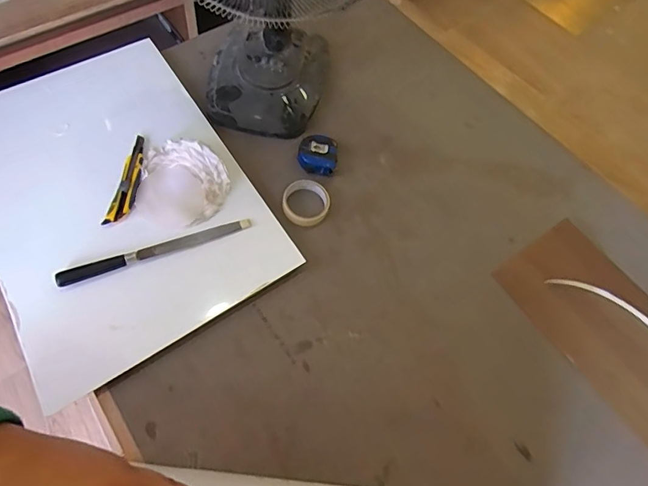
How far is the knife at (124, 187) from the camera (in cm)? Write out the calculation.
Opposite edges: (142, 135), (107, 224)
Real span across the line of sight ≈ 18.1 cm
Span in pixels = sqrt((142 - 107)^2 + (224 - 135)^2) = 96 px
Focal length ≈ 450 px
Depth = focal length * real span / span in pixels = 450 * 18.1 / 96 = 84.8 cm
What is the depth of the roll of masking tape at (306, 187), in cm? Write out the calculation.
Opposite edges: (282, 203), (331, 203)
Real span across the line of sight ≈ 9.5 cm
Span in pixels = 331 - 282 = 49 px
Depth = focal length * real span / span in pixels = 450 * 9.5 / 49 = 87.2 cm
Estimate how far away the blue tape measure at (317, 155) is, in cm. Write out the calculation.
Opposite edges: (318, 134), (318, 175)
Real span across the line of sight ≈ 8.3 cm
Span in pixels = 175 - 134 = 41 px
Depth = focal length * real span / span in pixels = 450 * 8.3 / 41 = 91.1 cm
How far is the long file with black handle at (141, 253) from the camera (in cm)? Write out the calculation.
Opposite edges: (55, 281), (250, 220)
Real span across the line of sight ≈ 35.6 cm
Span in pixels = sqrt((250 - 55)^2 + (281 - 220)^2) = 204 px
Depth = focal length * real span / span in pixels = 450 * 35.6 / 204 = 78.5 cm
